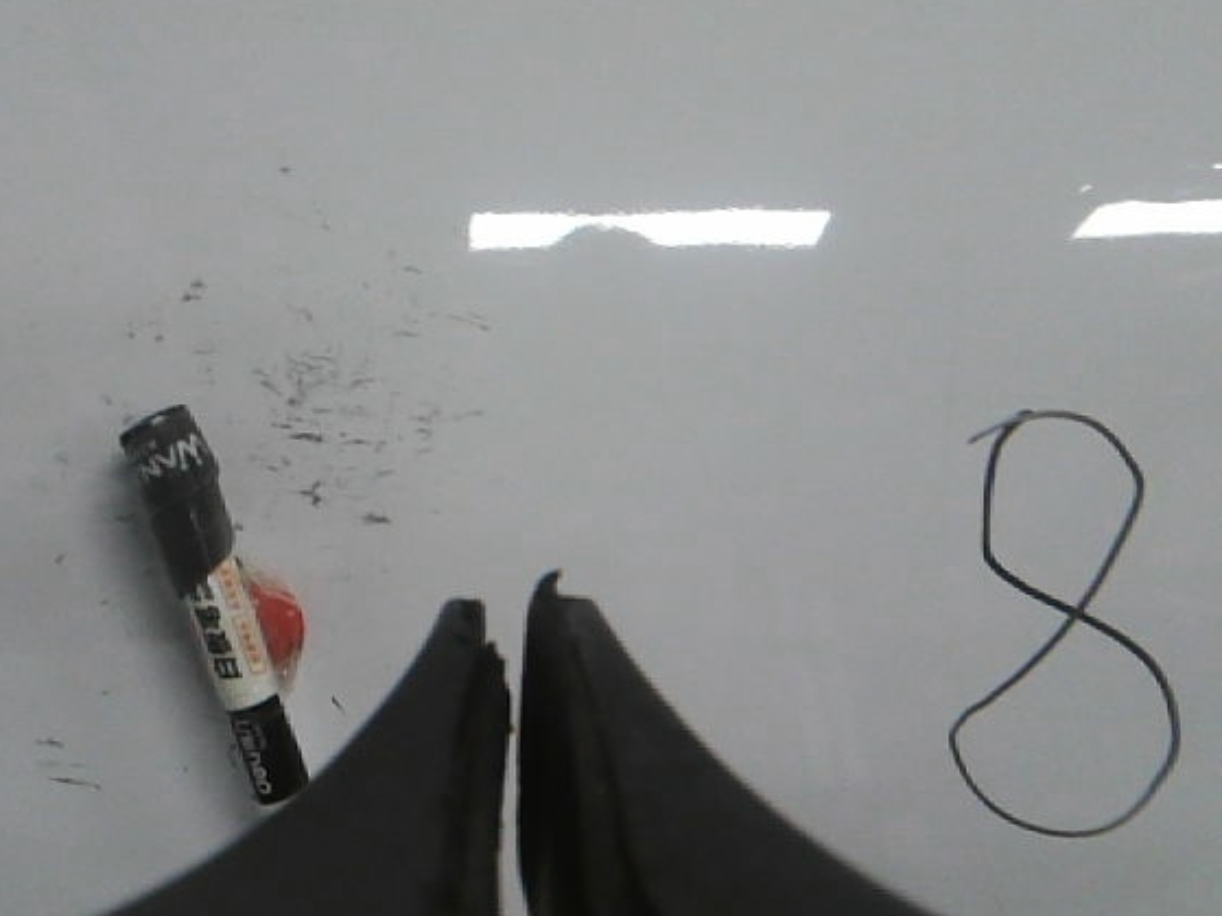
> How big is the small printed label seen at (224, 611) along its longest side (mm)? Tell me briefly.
Judging from the image, the small printed label seen at (224, 611) is about 36 millimetres long.
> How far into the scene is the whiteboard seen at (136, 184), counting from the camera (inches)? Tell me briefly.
Looking through the camera, the whiteboard seen at (136, 184) is about 11.3 inches away.
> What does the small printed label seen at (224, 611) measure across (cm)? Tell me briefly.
Edge to edge, the small printed label seen at (224, 611) spans 1.5 centimetres.
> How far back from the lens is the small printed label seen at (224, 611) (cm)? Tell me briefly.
From the lens, the small printed label seen at (224, 611) is about 27.9 centimetres away.
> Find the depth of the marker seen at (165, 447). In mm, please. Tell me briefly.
The camera sees the marker seen at (165, 447) at a depth of 271 millimetres.
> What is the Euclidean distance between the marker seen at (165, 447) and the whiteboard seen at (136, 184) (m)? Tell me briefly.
Going straight from the marker seen at (165, 447) to the whiteboard seen at (136, 184) covers 0.072 metres.
